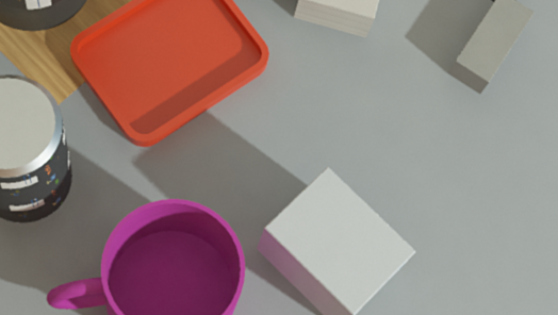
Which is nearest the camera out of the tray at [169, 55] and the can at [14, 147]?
can
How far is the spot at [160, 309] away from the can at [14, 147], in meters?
0.167
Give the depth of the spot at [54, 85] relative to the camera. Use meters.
0.895
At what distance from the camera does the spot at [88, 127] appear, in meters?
0.889
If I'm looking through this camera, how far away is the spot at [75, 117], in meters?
0.890
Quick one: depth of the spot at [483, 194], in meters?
0.905
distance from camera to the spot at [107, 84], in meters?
0.896
